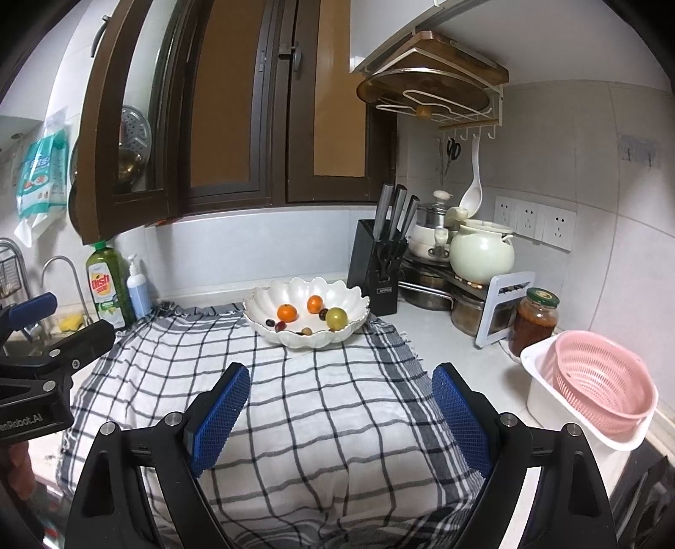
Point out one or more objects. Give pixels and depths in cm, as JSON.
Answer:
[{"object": "checked cloth", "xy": [312, 406], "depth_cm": 36.6}, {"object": "cream kettle", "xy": [481, 253], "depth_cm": 48.1}, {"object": "knife block", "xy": [378, 270], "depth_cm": 62.3}, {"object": "jar", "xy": [534, 321], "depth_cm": 41.3}, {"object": "green round fruit", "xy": [336, 317], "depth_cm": 56.1}, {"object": "white scalloped bowl", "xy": [354, 328], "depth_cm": 50.5}]

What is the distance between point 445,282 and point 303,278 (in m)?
0.402

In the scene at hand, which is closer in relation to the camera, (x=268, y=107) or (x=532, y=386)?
(x=532, y=386)

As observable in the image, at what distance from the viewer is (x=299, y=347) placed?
19.12 inches

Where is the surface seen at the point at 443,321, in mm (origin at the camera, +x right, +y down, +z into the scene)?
(273, 119, 628)

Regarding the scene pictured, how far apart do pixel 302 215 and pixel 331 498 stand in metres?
0.647

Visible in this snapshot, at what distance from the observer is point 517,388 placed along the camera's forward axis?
14.65 inches

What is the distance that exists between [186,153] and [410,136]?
0.704 metres

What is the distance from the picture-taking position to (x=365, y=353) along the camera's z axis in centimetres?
50.4

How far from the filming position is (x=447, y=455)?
0.870 feet

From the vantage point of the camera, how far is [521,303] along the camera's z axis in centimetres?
46.3

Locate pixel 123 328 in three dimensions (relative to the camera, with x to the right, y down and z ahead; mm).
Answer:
(-568, 130, 509)

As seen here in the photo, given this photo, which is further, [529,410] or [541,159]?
[541,159]

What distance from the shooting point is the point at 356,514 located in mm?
194

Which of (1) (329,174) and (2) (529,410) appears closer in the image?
(2) (529,410)

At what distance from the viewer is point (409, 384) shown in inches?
16.22

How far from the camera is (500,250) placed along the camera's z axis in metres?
0.467

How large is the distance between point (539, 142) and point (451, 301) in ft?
1.649
